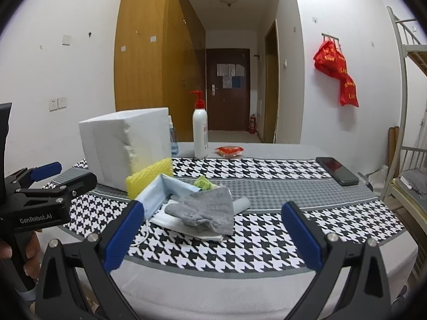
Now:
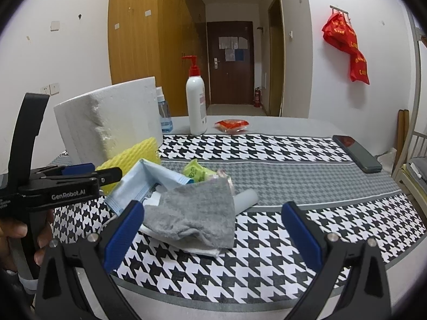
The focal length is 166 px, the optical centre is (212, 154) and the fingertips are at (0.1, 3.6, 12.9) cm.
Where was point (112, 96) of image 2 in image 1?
[138, 122]
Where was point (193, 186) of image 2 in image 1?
[204, 192]
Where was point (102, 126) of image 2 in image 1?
[130, 145]
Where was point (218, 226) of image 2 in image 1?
[222, 219]
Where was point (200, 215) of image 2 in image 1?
[209, 211]
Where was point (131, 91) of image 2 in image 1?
[150, 119]
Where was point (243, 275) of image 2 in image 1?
[240, 253]
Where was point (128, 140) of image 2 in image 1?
[147, 158]
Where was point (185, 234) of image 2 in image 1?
[200, 222]
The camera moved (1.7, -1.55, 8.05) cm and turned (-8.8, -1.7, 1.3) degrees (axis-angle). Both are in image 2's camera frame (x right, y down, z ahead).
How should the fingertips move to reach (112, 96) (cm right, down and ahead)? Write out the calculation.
Same point in image 1: (138, 122)
Lens distortion: too large to triangulate
Depth by eye ≈ 21.4 cm
Right of the camera ≈ -15.6 cm
Down from the camera ≈ -9.0 cm
Offset = (right, down, depth) - fingertips = (-15.6, -9.0, 21.4) - (0.1, 3.6, 12.9) = (-15.7, -12.6, 8.5) cm
If I closed now, would that point be between the fingertips? no
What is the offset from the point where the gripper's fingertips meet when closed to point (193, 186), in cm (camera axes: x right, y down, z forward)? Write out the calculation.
Same point in image 1: (204, 192)
Lens distortion: small
With the camera's turn undone = (204, 192) rotated by (8.8, 1.7, -1.3) degrees = (210, 166)
Parallax in y = 166 - 186 = -20 px
Pixels from centre = 166 - 154 = 12 px
Depth = (focal length × move down - pixels from centre × move ahead) / parallax = (166 × (-1.55) - 12 × 8.05) / (-20) = (-257.3 - 96.6) / (-20) = -353.9 / (-20) = 17.7 cm
Right of the camera = (x - centre x) × depth / focal length = (193 - 212) × 17.7 / 166 = -2.0 cm
Down from the camera = (y - centre y) × depth / focal length = (186 - 154) × 17.7 / 166 = 3.4 cm
Offset = (right, down, depth) - fingertips = (-2.0, 3.4, 17.7) - (0.1, 3.6, 12.9) = (-2.1, -0.2, 4.8) cm
If I closed now, would that point be between the fingertips? no
